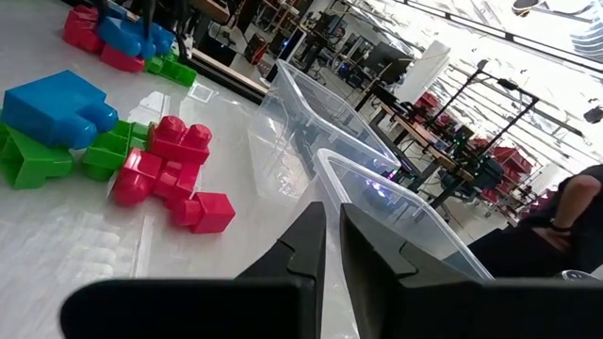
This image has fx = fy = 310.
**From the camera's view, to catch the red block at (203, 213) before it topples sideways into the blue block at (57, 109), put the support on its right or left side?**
left

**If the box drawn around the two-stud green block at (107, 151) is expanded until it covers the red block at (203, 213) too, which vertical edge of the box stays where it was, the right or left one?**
left

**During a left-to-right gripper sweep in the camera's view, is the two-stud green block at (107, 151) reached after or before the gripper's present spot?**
before

